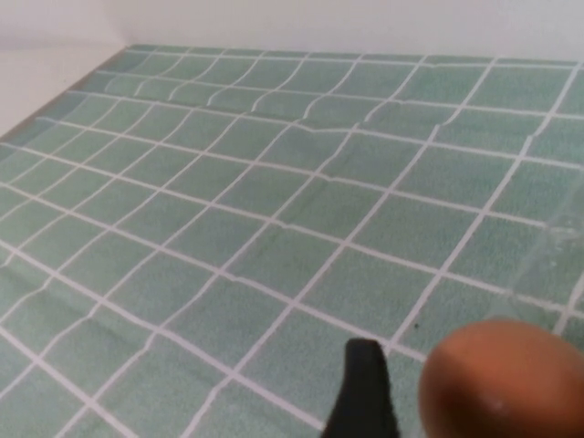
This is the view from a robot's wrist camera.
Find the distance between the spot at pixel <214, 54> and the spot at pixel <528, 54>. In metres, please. 0.265 metres
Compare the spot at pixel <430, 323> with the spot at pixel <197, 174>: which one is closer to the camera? the spot at pixel <430, 323>
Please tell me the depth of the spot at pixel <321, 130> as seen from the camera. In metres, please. 0.337 metres
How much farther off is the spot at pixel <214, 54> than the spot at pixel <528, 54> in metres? 0.161 metres
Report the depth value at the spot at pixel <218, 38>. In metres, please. 0.488 metres
